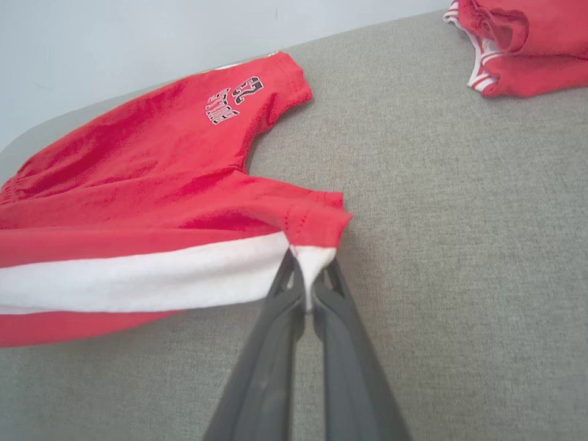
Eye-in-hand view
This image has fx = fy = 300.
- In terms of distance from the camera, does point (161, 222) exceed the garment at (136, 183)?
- no
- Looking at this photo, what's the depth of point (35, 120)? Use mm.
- 780 mm
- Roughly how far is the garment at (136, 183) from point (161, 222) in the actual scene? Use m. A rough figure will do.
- 0.06 m
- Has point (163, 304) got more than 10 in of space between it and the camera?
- no
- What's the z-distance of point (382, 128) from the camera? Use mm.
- 241 mm
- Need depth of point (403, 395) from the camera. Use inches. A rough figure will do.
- 5 in
